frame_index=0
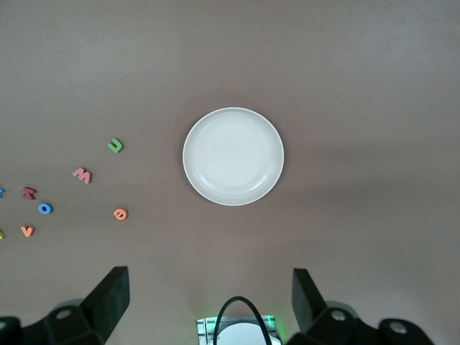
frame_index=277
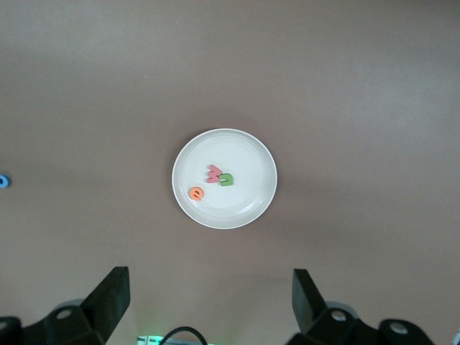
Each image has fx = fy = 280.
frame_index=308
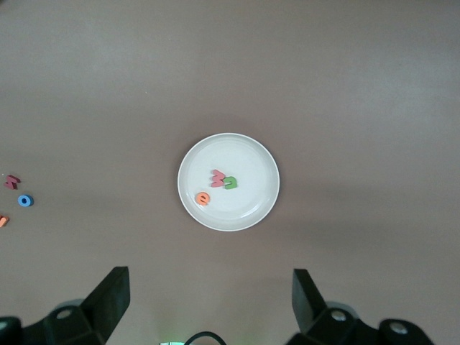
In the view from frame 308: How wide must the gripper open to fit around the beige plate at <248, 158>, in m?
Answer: roughly 0.200 metres
